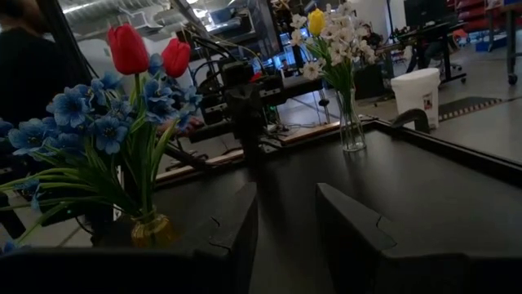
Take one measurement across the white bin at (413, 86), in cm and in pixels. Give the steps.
Real size ≈ 40.1 cm
Opposite edges: (396, 96), (437, 98)
Size in pixels = √((437 - 396)² + (98 - 96)²) = 41 px
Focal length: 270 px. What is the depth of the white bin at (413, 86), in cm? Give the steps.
Depth = focal length · real size / size in pixels = 270 · 40.1 / 41 = 264.1 cm
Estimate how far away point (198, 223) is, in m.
0.514
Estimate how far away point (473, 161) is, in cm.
43.3
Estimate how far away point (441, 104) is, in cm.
342.7
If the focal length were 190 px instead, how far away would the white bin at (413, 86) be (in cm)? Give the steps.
Depth = focal length · real size / size in pixels = 190 · 40.1 / 41 = 185.8 cm
